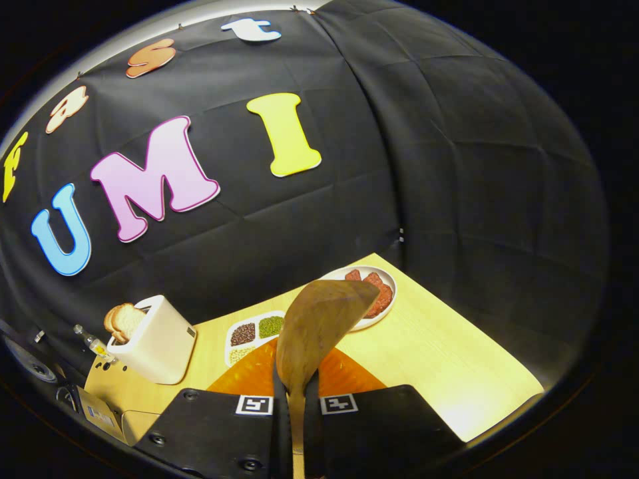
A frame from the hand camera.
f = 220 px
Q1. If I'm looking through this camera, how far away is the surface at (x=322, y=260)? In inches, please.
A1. 28in, roughly.

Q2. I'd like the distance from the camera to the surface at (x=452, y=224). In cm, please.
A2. About 66cm from the camera.

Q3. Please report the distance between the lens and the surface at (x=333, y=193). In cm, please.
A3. Roughly 68cm.

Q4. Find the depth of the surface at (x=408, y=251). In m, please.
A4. Depth: 0.87m.

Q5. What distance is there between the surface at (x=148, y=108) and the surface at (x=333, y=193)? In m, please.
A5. My estimate is 0.69m.

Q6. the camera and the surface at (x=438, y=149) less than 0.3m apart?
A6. no

